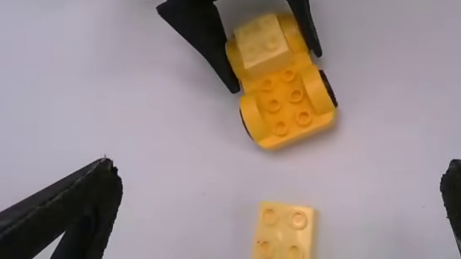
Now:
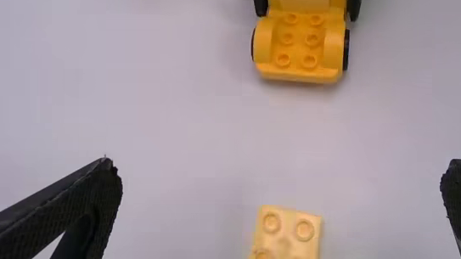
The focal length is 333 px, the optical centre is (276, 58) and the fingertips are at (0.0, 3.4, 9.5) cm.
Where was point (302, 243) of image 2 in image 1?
[298, 231]
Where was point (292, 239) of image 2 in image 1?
[288, 228]
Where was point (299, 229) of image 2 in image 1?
[294, 220]
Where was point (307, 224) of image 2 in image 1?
[301, 214]
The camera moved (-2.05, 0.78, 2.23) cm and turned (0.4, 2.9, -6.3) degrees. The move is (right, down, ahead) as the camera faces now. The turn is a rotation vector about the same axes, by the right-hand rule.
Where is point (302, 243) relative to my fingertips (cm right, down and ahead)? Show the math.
In image 1: (298, 231)
Lens distortion: small
With the camera's turn undone = (298, 231) rotated by (-0.4, -2.9, 6.3) degrees = (262, 234)
Shift in x = 262 − 302 = -40 px
Pixels from centre = 262 − 276 = -14 px
Depth = (focal length × move right − pixels from centre × move ahead) ÷ shift = (333 × (-2.05) − (-14) × 2.23) ÷ (-40) = (-682.65 − (-31.22)) ÷ (-40) = -651.43 ÷ (-40) = 16.3 cm
Right of the camera = (x − centre x) × depth ÷ focal length = (302 − 276) × 16.3 ÷ 333 = 1.3 cm
Down from the camera = (y − centre y) × depth ÷ focal length = (243 − 58) × 16.3 ÷ 333 = 9.1 cm
Offset = (right, down, depth) − fingertips = (1.3, 9.1, 16.3) − (0.0, 3.4, 9.5) = (1.3, 5.7, 6.8) cm
Between the fingers? no
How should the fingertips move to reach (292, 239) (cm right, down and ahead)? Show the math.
In image 1: (288, 228)
Lens distortion: small
With the camera's turn undone = (288, 228) rotated by (-0.4, -2.9, 6.3) degrees = (252, 230)
Shift in x = 252 − 292 = -40 px
Pixels from centre = 252 − 276 = -24 px
Depth = (focal length × move right − pixels from centre × move ahead) ÷ shift = (333 × (-2.05) − (-24) × 2.23) ÷ (-40) = (-682.65 − (-53.52)) ÷ (-40) = -629.13 ÷ (-40) = 15.7 cm
Right of the camera = (x − centre x) × depth ÷ focal length = (292 − 276) × 15.7 ÷ 333 = 0.8 cm
Down from the camera = (y − centre y) × depth ÷ focal length = (239 − 58) × 15.7 ÷ 333 = 8.5 cm
Offset = (right, down, depth) − fingertips = (0.8, 8.5, 15.7) − (0.0, 3.4, 9.5) = (0.8, 5.1, 6.2) cm
Between the fingers? no
